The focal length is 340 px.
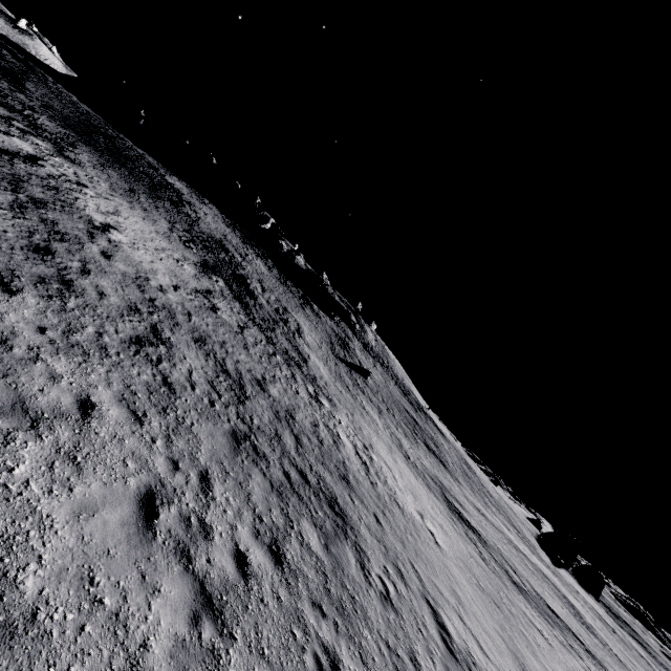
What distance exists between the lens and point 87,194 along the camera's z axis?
60.6 feet

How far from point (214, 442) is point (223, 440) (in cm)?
45

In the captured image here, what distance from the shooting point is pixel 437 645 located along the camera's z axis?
8.86 metres

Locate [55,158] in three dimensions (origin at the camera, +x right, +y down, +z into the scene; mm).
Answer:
(-15948, -10046, 19078)

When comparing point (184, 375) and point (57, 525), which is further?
point (184, 375)

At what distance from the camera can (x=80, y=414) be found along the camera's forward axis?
6086 millimetres

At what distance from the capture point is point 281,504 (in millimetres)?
8688

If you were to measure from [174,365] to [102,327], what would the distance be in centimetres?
224

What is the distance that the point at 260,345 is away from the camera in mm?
20859

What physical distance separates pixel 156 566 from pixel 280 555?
2.97 meters

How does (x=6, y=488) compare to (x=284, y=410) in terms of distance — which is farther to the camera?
(x=284, y=410)

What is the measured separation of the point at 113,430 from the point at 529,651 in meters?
18.6

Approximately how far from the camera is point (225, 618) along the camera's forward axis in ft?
16.4

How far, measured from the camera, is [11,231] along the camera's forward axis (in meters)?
9.66

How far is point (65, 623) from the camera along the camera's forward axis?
3.56 m

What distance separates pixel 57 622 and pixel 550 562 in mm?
72042

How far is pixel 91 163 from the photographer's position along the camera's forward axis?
2508 centimetres

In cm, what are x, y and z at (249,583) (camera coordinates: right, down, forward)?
(-151, 432, 585)

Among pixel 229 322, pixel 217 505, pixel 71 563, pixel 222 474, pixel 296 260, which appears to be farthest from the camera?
pixel 296 260

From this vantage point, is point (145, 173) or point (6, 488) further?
point (145, 173)

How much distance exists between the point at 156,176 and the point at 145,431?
133ft

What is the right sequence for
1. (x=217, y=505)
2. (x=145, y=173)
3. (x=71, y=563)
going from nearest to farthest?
(x=71, y=563), (x=217, y=505), (x=145, y=173)

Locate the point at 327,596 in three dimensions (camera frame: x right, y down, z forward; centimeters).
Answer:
(-17, 556, 716)
